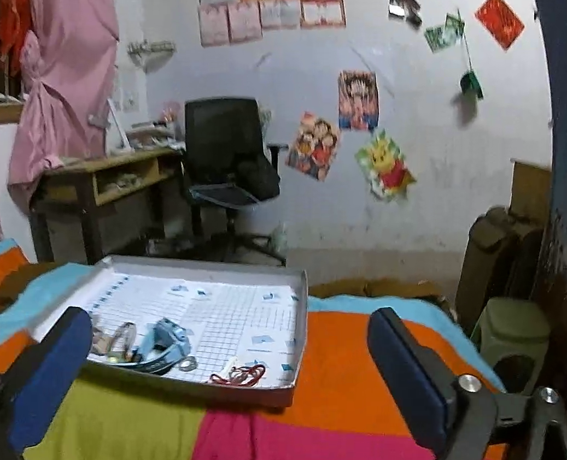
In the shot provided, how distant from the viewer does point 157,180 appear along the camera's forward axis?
159.3 cm

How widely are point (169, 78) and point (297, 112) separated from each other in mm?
899

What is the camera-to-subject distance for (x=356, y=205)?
7.041 ft

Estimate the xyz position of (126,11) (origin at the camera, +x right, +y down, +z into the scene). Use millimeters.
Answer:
(-979, -1456, 1694)

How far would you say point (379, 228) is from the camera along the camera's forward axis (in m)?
2.172

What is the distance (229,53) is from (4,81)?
1396 mm

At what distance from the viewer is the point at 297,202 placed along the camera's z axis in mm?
2188

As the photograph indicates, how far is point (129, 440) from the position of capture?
0.899 ft

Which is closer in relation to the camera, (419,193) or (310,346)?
(310,346)

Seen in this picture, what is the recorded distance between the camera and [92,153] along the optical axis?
1500mm

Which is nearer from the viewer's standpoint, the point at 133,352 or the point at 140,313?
the point at 133,352

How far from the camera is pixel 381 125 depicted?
1.978 metres

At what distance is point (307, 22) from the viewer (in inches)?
71.84

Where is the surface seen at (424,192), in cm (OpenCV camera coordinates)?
(93.3, -23.5, 206.4)

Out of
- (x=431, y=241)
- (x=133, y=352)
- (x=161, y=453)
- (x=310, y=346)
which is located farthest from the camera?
(x=431, y=241)

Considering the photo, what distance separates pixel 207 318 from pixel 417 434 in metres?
0.400

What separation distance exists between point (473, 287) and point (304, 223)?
1237mm

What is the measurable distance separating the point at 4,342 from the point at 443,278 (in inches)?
85.93

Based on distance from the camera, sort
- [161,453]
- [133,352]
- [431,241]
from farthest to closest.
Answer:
[431,241] > [133,352] > [161,453]

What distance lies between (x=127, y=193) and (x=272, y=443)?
4.251 ft

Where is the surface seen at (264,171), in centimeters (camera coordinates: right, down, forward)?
(-9.3, -29.4, 166.9)

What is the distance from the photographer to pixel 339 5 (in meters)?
1.764
